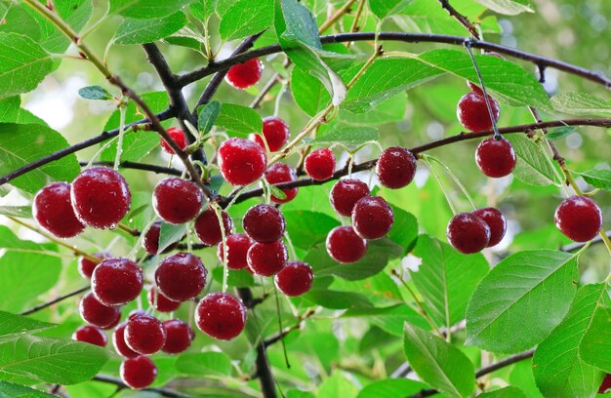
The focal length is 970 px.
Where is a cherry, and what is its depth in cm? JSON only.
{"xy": [100, 197], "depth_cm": 28.9}
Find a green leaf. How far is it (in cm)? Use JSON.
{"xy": [521, 300], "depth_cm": 32.6}
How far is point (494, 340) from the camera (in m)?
0.32
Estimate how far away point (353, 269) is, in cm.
38.6
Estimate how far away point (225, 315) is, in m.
0.32
